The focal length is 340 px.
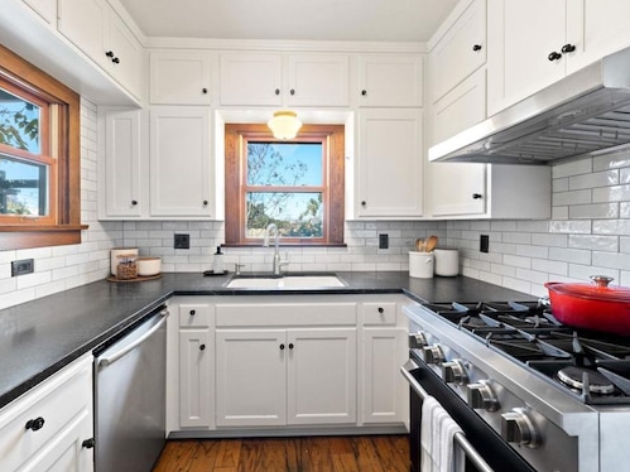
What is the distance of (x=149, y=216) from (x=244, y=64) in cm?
118

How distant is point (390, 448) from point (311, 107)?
2111mm

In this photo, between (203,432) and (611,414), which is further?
(203,432)

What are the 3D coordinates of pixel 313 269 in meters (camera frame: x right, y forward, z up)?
(-0.02, 2.57, -0.25)

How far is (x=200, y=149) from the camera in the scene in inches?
85.7

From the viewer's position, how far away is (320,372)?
1974mm

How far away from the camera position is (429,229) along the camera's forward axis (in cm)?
263

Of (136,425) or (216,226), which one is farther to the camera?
(216,226)

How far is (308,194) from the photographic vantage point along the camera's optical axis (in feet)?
8.85

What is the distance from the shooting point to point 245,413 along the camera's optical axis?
194cm

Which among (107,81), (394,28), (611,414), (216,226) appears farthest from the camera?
(216,226)

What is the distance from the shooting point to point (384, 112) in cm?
229

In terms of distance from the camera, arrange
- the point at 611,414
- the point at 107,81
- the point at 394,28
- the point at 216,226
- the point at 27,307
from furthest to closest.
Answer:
the point at 216,226, the point at 394,28, the point at 107,81, the point at 27,307, the point at 611,414

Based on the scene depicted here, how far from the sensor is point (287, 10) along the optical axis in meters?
1.87

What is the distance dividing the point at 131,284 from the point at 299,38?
1.88 m

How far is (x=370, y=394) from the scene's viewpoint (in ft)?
6.60

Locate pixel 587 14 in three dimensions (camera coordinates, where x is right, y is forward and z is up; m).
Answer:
(0.87, 1.12, 0.71)

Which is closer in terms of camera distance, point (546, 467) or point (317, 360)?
point (546, 467)

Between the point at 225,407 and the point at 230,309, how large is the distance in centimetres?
55

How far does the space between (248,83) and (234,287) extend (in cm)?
132

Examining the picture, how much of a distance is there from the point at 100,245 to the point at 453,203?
7.38 ft

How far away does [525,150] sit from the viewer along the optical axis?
4.73 ft

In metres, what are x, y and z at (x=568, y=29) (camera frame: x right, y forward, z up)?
(0.86, 1.20, 0.71)
